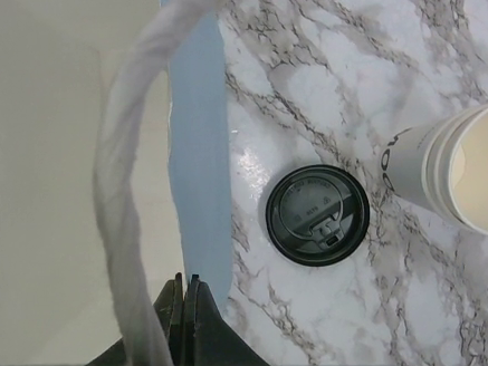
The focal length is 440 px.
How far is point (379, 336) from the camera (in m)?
0.45
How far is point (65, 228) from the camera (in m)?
0.28
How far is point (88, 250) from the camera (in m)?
0.29
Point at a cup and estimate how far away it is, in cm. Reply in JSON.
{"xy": [480, 167], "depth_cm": 32.9}
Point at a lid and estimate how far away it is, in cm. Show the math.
Location: (317, 206)
Edge pixels: (266, 215), (369, 215)
Size in the image = 369 - 266 = 103 px
Physical size: about 9.3 cm
Distance = focal length * physical size / size in the image = 440 * 9.3 / 103 = 39.7 cm
